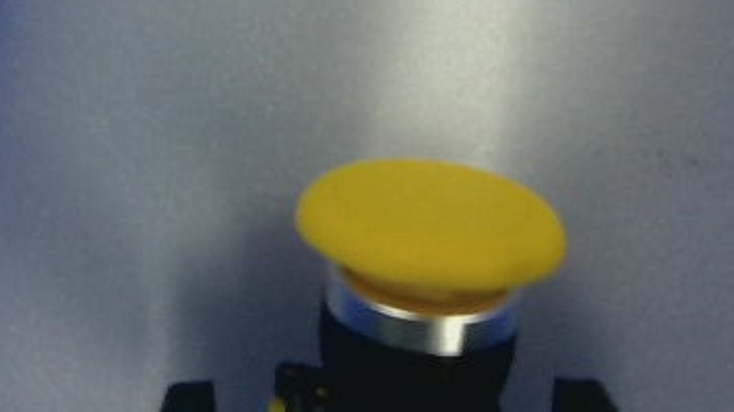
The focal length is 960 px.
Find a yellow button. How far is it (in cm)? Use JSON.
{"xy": [429, 230], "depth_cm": 15.1}
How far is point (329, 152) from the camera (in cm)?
16.7
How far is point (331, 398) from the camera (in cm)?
14.9
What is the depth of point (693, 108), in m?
0.17
